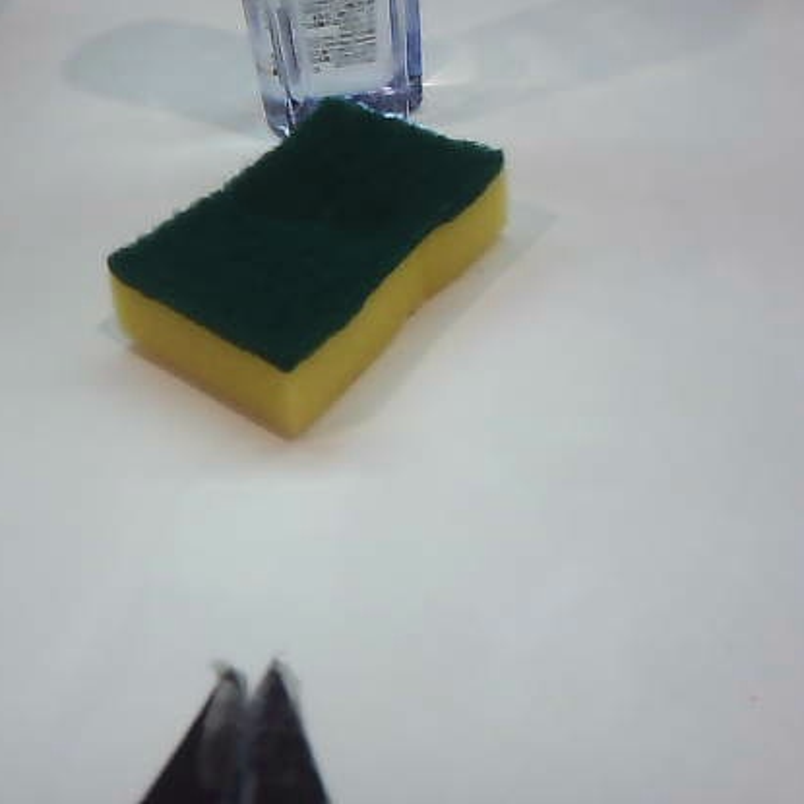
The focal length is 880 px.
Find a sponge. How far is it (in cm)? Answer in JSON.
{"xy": [312, 272], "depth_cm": 23.9}
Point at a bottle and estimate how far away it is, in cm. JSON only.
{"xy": [324, 0], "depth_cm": 29.0}
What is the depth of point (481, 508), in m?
0.21
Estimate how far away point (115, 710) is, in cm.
18.7
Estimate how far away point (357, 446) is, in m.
0.23
